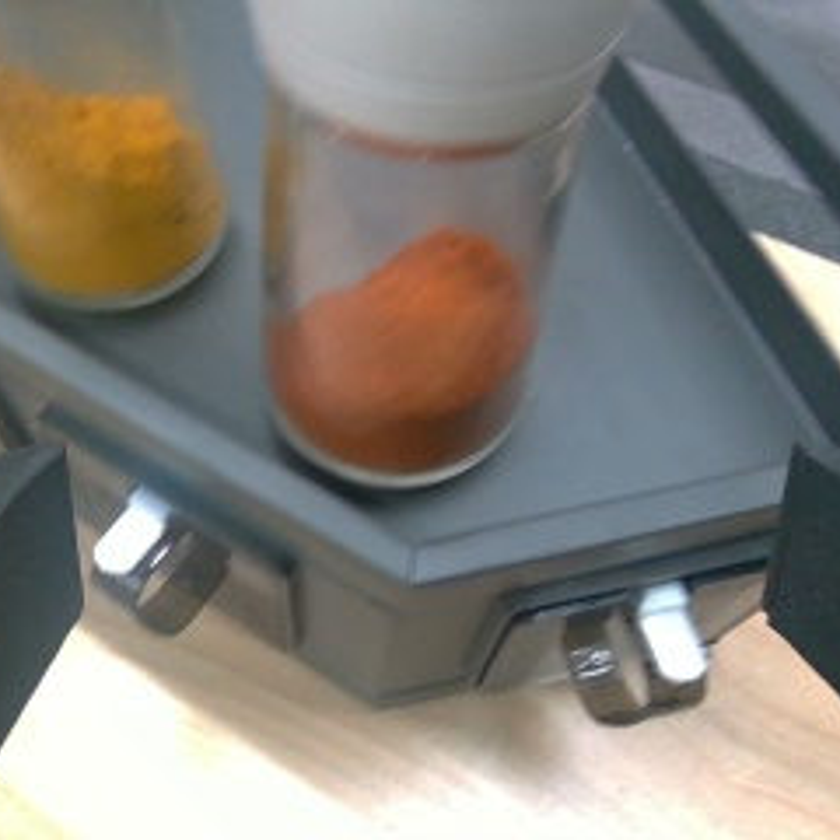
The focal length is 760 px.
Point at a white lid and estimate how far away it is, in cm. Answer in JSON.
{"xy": [432, 71], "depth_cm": 9.8}
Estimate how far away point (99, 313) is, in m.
0.202
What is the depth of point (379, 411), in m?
0.151
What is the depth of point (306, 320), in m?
0.144
